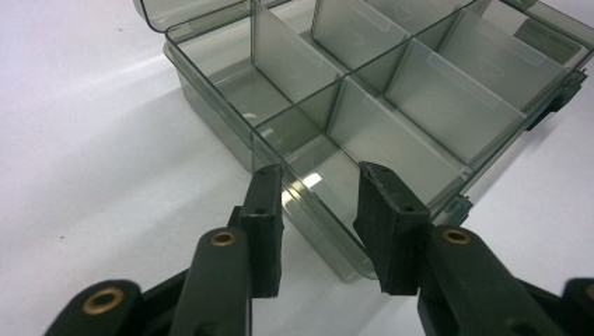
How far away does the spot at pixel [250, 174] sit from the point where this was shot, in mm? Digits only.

149

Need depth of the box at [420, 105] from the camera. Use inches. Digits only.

6.6

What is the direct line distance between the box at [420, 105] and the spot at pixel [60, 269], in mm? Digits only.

184

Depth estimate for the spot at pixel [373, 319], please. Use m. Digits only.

0.121

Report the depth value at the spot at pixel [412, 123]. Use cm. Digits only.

17.7

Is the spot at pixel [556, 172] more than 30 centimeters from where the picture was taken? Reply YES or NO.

NO

